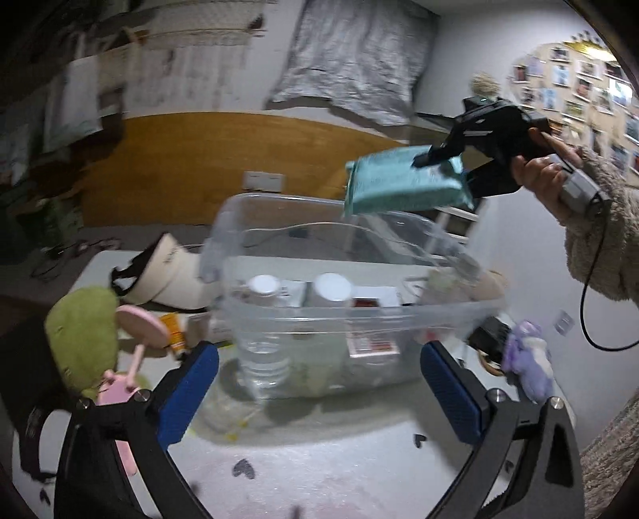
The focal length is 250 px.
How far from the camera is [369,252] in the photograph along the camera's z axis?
1.546 ft

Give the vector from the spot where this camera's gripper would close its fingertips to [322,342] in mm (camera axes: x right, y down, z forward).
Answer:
(5, 32, 101)

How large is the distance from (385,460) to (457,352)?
0.300 m

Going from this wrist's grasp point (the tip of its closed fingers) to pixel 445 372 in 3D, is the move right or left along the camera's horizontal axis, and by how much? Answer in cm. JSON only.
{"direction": "right", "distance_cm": 5.2}

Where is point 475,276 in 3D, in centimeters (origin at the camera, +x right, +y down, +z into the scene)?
(18.4, 0.3, 24.4)

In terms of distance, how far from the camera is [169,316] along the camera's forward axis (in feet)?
1.237

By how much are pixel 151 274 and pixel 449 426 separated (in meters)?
0.566

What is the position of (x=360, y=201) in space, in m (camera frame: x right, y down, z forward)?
(0.047, -0.080, 0.259)

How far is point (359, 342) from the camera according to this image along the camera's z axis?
278 millimetres

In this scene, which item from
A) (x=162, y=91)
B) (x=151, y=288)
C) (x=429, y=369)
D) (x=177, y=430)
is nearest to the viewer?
(x=177, y=430)

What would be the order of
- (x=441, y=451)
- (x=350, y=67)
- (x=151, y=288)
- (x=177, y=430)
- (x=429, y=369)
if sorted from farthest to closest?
(x=350, y=67) > (x=151, y=288) > (x=441, y=451) > (x=429, y=369) > (x=177, y=430)

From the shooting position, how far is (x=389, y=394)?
355 millimetres

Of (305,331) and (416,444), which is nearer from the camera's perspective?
(305,331)

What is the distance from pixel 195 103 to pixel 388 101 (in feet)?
2.856

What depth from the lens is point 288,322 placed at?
0.586 ft

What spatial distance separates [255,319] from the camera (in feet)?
0.563

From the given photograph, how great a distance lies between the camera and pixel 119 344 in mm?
304

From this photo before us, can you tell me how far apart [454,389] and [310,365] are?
0.198 meters

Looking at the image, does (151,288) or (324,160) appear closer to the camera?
(151,288)

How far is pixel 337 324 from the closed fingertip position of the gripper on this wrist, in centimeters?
6.3

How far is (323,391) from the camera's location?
0.316 meters

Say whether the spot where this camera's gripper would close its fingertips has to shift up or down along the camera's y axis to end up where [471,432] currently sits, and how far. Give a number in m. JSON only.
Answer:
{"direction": "down", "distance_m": 0.019}

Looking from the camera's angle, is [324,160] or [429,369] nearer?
[429,369]

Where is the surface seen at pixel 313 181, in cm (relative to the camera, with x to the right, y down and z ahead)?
(-1.8, -43.3, 109.5)

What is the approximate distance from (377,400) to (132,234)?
117.9 cm

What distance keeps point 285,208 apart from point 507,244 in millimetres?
708

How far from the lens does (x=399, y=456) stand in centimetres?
26.3
